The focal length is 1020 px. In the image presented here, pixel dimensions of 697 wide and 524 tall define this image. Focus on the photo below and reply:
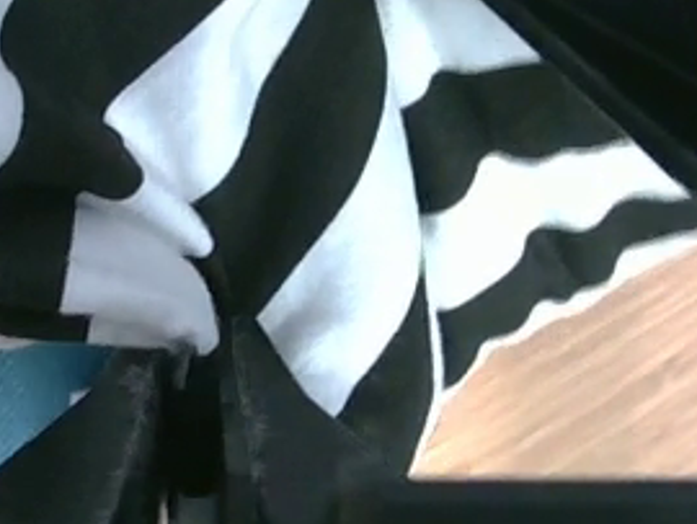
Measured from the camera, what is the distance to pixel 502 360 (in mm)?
295

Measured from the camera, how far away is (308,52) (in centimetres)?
14.3

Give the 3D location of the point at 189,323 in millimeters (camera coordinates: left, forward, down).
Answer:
(20, 127, 8)

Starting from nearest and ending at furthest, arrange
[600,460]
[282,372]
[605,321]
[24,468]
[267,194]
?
1. [24,468]
2. [282,372]
3. [267,194]
4. [605,321]
5. [600,460]

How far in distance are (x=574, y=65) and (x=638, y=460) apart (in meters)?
0.28

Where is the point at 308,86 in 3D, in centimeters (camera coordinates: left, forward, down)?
(0.6, 14.3, -2.5)

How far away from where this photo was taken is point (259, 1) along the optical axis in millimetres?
135

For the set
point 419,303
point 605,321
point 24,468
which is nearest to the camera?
point 24,468

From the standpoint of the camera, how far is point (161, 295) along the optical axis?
124mm

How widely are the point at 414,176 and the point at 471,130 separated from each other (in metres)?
0.01

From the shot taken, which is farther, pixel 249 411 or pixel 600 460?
pixel 600 460

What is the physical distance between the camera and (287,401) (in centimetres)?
10.7

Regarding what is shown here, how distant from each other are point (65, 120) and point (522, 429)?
226 mm

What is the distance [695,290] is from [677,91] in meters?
0.26

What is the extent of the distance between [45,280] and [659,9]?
0.242ft

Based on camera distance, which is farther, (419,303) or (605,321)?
(605,321)

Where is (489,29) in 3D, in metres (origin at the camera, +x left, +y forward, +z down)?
(-0.021, 0.156, -0.035)

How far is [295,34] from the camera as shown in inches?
5.58

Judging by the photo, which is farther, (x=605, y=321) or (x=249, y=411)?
(x=605, y=321)

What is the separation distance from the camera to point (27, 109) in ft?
0.37

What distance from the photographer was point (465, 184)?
171 millimetres

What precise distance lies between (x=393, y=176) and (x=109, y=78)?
4.8cm

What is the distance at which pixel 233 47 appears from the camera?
13.5 cm
